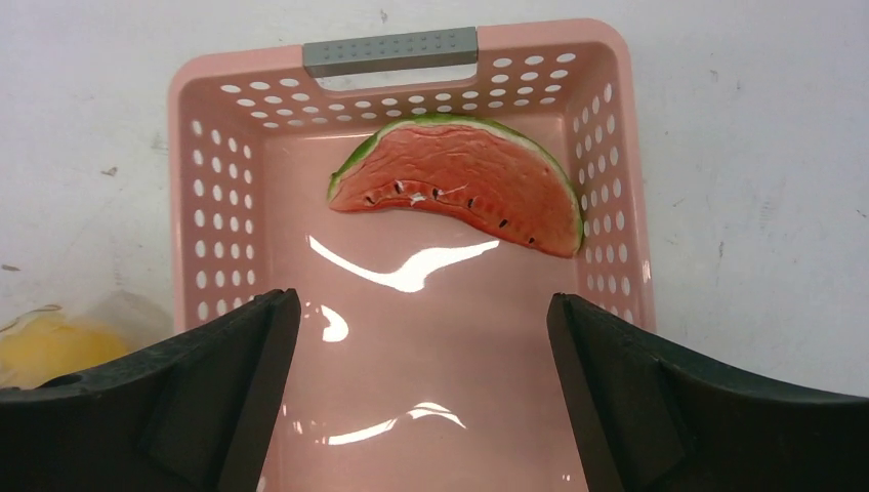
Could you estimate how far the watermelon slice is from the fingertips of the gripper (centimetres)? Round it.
roughly 11 centimeters
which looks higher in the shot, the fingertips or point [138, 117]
point [138, 117]
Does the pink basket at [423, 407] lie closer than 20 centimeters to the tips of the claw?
yes
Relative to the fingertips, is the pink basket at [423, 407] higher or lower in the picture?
lower
